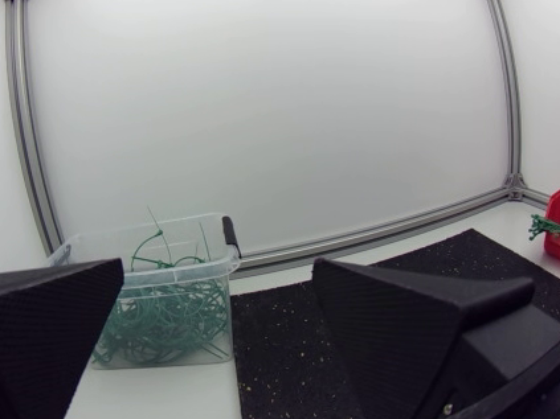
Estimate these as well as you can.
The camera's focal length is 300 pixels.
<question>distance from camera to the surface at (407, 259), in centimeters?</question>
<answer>58.3</answer>
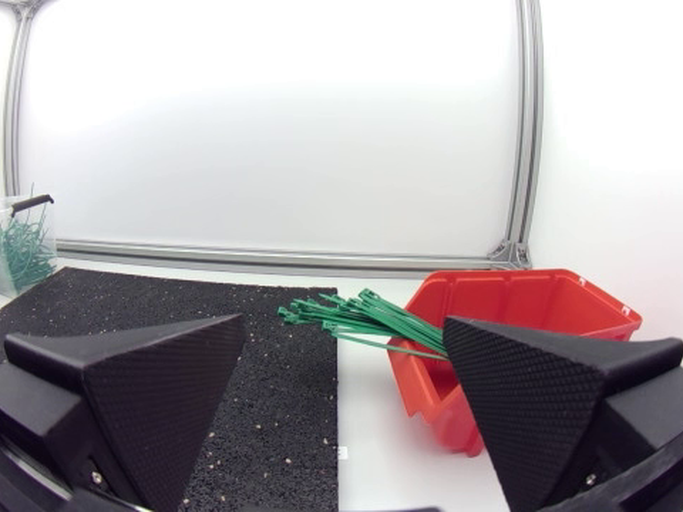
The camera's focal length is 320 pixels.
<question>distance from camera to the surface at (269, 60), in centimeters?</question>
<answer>52.0</answer>
